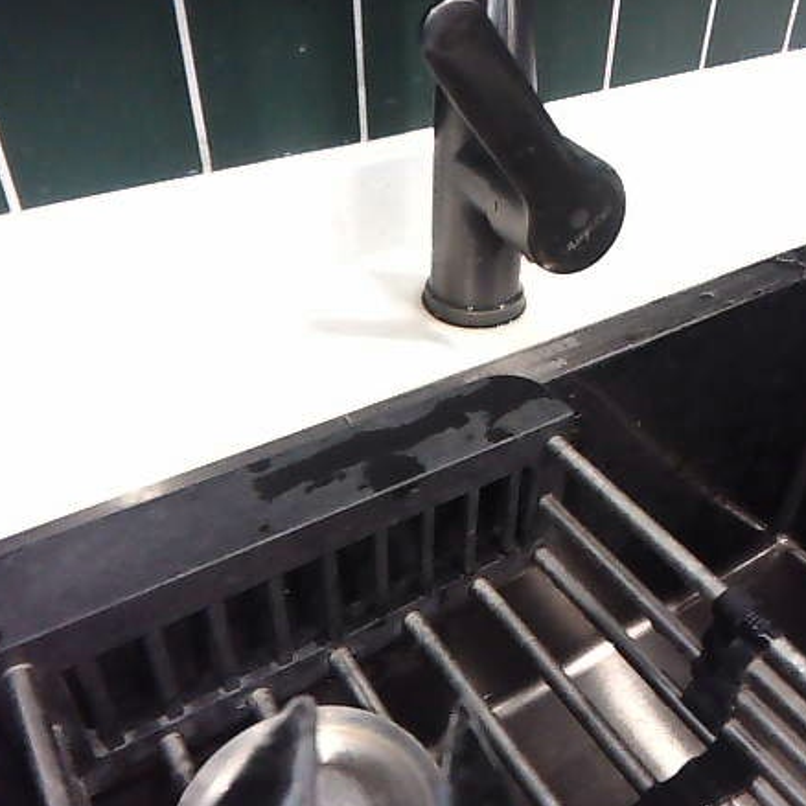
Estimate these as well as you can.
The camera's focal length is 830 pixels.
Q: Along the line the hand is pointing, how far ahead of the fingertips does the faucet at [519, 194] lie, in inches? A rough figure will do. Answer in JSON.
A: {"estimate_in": 9}
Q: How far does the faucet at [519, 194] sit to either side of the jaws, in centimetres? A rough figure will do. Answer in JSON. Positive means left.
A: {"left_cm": -3}
